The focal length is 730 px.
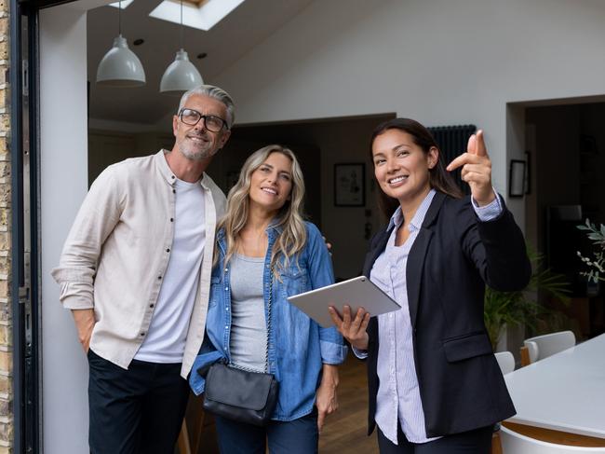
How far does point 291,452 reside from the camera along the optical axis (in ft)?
7.18

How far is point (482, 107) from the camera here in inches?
259

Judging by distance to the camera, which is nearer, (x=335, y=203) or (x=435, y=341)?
(x=435, y=341)

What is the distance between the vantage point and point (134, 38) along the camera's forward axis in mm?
6867

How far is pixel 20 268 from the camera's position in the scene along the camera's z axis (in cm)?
255

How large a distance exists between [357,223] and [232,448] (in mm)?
8601

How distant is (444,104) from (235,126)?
9.40 feet

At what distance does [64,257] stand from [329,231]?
878 cm

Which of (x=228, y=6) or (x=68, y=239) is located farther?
(x=228, y=6)

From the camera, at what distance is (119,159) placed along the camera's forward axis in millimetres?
8180

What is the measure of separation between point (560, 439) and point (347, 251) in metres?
8.38

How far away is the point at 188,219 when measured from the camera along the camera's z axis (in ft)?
7.94

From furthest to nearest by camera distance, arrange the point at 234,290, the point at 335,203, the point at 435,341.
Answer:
the point at 335,203 > the point at 234,290 > the point at 435,341

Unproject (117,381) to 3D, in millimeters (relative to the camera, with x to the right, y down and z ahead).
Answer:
(-585, 489, 2322)

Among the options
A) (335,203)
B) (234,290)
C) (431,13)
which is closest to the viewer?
(234,290)

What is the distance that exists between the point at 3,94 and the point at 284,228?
3.81ft

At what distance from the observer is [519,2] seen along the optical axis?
20.8ft

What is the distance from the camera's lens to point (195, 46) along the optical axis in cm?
746

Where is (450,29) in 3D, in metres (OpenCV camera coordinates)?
(1.35, -1.81, 6.72)

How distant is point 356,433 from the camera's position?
480cm

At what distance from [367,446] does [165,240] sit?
8.78ft

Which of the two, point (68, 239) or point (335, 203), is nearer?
point (68, 239)

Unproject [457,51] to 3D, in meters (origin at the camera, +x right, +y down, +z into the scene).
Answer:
(1.42, -1.60, 6.70)
